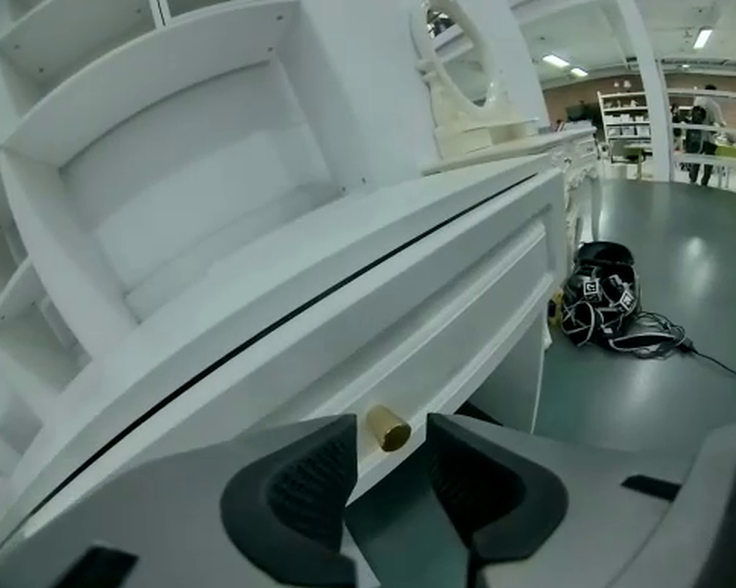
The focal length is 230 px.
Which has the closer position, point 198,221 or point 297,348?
point 297,348

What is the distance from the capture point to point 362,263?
13.0 centimetres

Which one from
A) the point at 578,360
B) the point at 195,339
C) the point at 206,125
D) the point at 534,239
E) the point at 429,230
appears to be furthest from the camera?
the point at 578,360

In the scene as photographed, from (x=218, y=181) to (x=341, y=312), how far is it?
69.8cm

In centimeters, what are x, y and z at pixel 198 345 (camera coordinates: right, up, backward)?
(-8.7, -2.5, -10.4)

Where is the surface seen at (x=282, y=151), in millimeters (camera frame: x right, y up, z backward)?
(-270, 437, -634)

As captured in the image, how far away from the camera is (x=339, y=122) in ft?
1.719

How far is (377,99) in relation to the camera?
0.729 meters

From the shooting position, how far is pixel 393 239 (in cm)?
13.3

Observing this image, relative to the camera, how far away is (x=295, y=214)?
2.247 feet

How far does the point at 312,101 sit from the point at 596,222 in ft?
5.625

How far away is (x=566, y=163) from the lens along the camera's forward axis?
58.7 centimetres

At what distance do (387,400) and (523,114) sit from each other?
1.845m

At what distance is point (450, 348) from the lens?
146mm

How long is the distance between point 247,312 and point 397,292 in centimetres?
8.5

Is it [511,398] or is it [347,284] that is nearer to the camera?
[347,284]

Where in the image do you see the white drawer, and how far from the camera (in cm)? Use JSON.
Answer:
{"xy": [362, 327], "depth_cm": 12.6}

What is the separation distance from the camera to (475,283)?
150 millimetres
